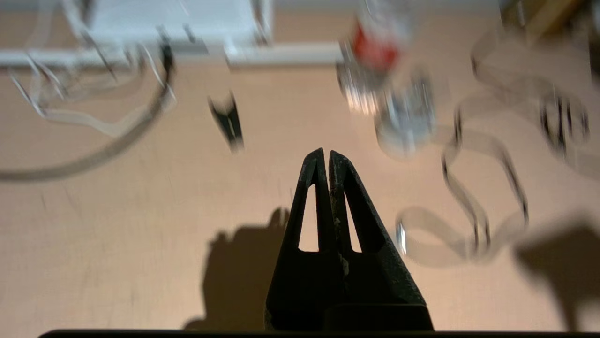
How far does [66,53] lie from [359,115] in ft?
1.36

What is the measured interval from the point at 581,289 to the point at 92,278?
19.21 inches

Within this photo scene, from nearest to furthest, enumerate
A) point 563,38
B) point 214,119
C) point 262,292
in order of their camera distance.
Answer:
point 262,292
point 214,119
point 563,38

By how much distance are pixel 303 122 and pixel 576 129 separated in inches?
15.94

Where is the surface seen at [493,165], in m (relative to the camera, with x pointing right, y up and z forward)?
(0.254, 0.009, 0.398)

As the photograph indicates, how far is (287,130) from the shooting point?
39.2 centimetres

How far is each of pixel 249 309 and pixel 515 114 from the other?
45.7cm

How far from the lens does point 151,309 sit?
27.0 cm

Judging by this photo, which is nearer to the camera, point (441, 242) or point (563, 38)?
point (441, 242)

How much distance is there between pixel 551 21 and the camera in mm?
520

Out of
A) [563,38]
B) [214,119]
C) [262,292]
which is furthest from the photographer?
[563,38]

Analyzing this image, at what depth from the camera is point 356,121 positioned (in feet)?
1.34

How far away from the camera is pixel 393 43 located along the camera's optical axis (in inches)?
13.46

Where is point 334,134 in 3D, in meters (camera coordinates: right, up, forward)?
(0.043, 0.049, 0.396)

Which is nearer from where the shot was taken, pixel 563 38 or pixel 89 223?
pixel 89 223

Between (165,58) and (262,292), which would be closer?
(262,292)

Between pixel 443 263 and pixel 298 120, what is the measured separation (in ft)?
0.78

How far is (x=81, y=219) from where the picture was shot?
30.8 cm

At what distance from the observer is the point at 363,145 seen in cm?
39.0

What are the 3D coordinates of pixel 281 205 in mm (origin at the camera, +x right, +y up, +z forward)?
(-23, -37, 336)

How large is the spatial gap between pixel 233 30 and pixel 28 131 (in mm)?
287

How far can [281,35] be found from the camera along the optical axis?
0.48 meters

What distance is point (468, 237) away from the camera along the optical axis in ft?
1.10
